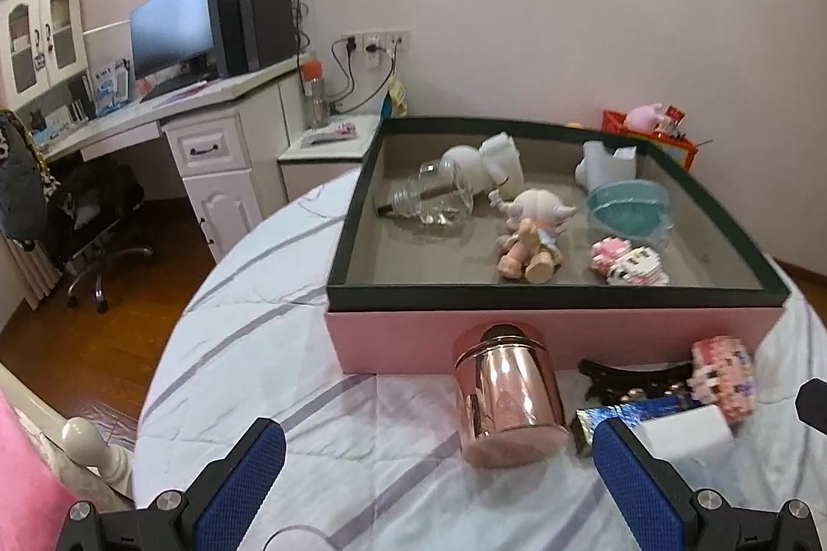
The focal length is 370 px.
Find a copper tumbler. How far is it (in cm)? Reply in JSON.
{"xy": [512, 421], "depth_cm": 13.1}
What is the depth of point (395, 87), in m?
1.084
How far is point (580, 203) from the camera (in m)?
0.308
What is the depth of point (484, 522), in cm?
13.7
